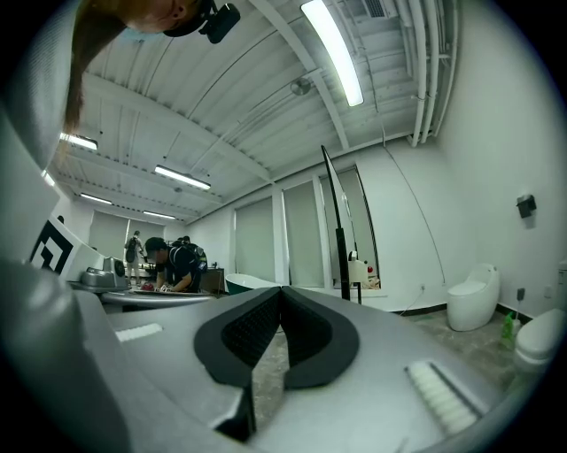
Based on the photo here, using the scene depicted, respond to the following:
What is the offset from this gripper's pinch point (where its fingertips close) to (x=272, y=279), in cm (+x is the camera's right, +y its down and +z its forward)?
(-17.2, 104.4, 236.9)

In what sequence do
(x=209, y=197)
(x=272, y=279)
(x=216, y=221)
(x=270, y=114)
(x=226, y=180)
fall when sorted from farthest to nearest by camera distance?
(x=216, y=221) → (x=209, y=197) → (x=226, y=180) → (x=272, y=279) → (x=270, y=114)

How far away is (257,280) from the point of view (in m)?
2.34

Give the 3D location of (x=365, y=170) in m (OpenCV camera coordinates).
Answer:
(1.267, -0.797, 1.747)

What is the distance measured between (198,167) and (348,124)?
2629 mm

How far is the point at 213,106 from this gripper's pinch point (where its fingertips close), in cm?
194.2

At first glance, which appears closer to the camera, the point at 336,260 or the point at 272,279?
the point at 336,260

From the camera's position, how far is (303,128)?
1.63 metres

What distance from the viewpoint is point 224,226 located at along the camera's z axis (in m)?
3.53

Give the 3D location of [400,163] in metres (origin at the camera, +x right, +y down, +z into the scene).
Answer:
(1.692, -0.855, 1.439)

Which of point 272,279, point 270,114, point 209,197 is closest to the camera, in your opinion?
point 270,114

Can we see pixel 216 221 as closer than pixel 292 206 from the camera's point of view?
No

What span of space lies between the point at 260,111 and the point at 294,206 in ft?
5.47

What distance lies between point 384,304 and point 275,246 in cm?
193.4

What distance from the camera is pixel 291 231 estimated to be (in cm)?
245.7

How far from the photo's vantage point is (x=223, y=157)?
206.5 cm

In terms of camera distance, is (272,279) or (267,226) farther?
(267,226)

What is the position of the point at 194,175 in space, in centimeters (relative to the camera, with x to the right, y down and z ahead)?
(-180.2, -98.0, 238.9)

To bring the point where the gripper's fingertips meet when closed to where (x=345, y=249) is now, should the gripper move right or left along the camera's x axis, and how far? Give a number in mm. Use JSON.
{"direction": "right", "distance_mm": 295}

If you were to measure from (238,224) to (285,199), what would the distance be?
148.6 centimetres

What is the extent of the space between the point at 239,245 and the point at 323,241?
6.906 feet

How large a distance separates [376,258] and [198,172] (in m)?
3.39

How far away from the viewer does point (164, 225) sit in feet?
13.50

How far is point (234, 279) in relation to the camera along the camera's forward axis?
2310mm

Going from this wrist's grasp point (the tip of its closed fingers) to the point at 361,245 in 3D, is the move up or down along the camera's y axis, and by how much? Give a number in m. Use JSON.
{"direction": "down", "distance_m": 0.267}

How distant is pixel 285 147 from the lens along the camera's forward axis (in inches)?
77.80

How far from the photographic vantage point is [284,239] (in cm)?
244.2
